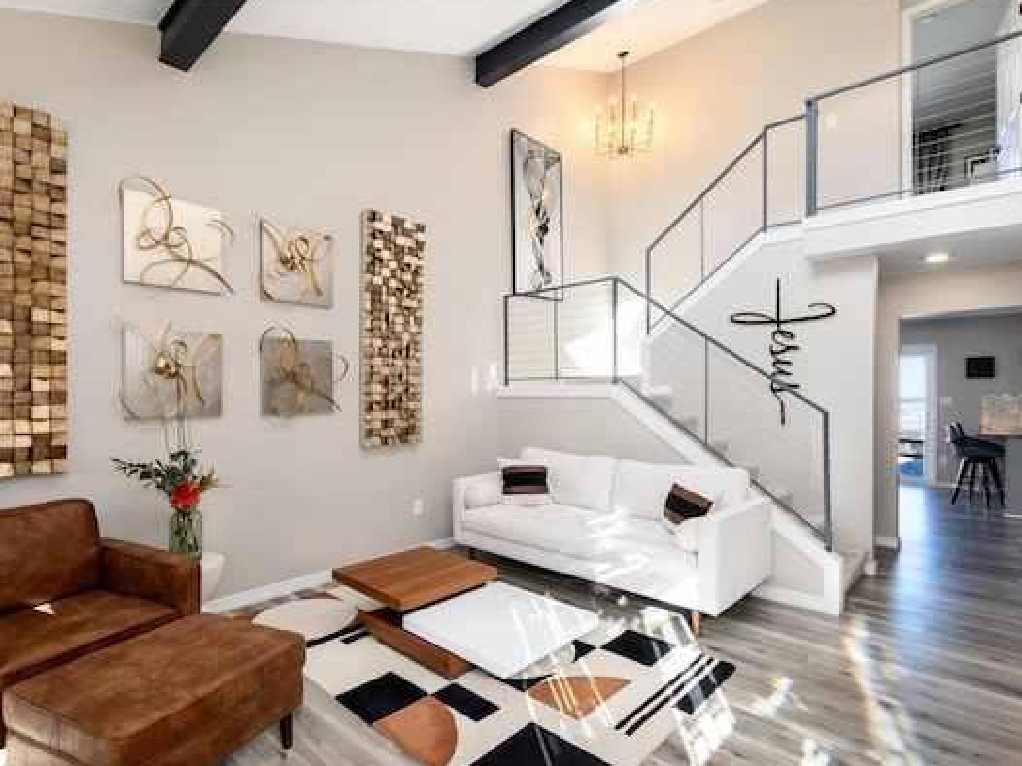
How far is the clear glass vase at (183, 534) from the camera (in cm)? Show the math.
Endpoints: (194, 509), (193, 558)
Actual size ≈ 27.6 cm
Apparent size = sqrt((194 - 193)^2 + (558 - 509)^2) = 49 px
Focal length ≈ 580 px
Depth = focal length * actual size / apparent size = 580 * 27.6 / 49 = 326.7 cm
